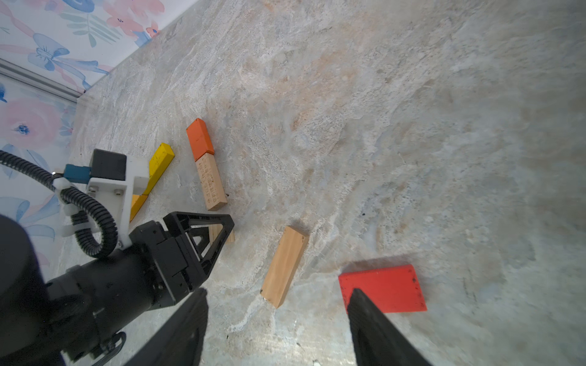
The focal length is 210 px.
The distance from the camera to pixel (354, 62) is 22.7 cm.
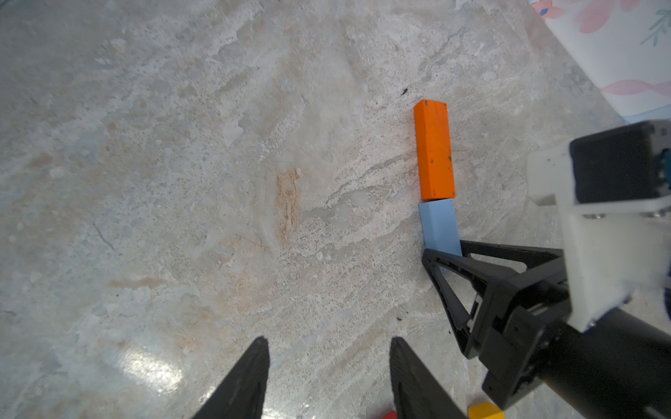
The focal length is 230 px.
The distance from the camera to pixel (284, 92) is 19.2 cm.
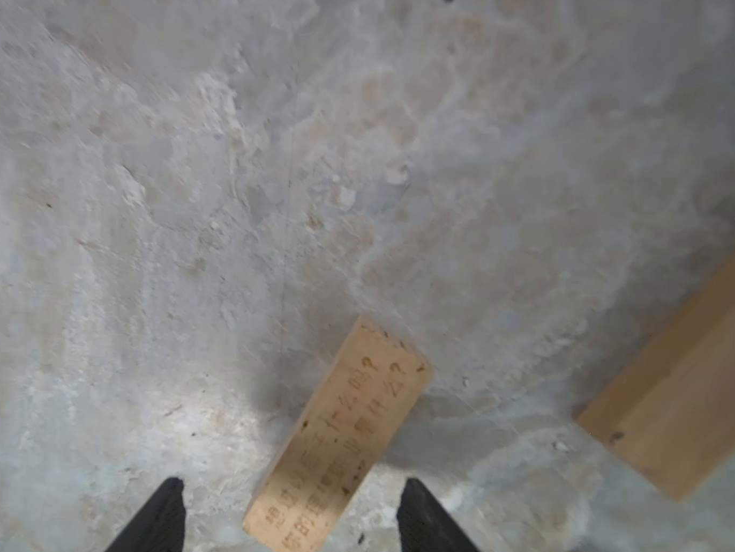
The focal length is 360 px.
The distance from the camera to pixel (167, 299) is 11.7 cm.
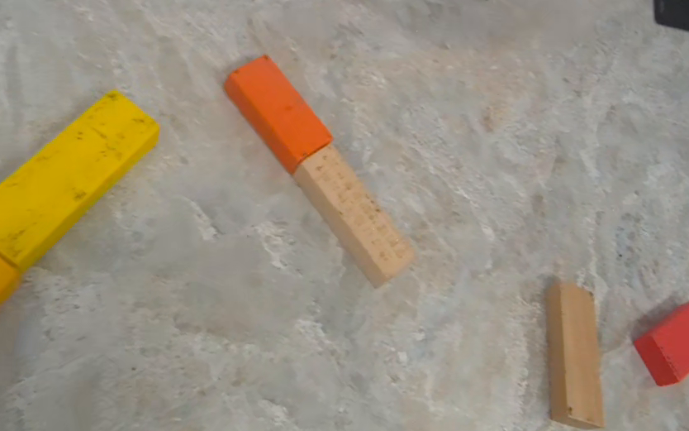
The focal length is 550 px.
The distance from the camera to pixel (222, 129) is 30.0 cm.
